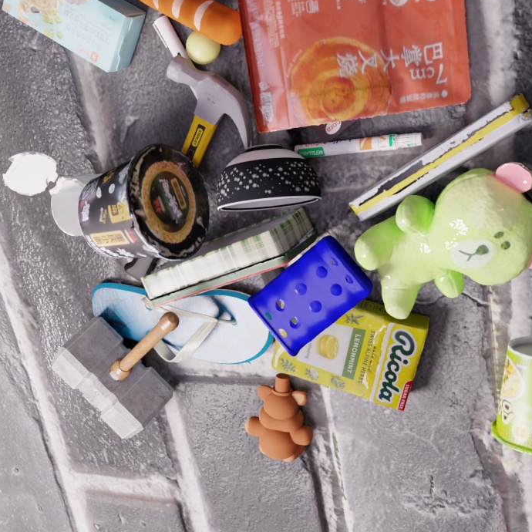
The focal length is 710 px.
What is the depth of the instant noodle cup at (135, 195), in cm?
85.0
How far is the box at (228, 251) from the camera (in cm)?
87.2
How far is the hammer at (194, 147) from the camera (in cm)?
90.6
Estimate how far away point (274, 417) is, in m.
0.939
